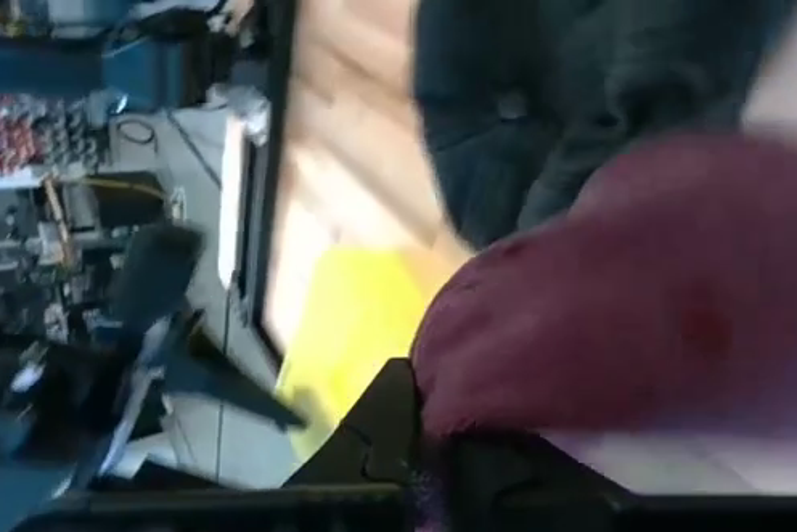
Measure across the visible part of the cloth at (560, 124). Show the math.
True size ≈ 16.4 cm
Opposite edges: (423, 124), (735, 124)
Apparent size = 735 - 423 = 312 px
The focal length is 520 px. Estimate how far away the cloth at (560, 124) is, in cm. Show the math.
Distance = focal length * true size / apparent size = 520 * 16.4 / 312 = 27.3 cm
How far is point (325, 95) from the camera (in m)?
0.50
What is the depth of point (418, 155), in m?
0.40
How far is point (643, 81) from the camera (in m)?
0.24
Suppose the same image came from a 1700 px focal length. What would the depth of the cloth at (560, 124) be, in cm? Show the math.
Distance = focal length * true size / apparent size = 1700 * 16.4 / 312 = 89.4 cm
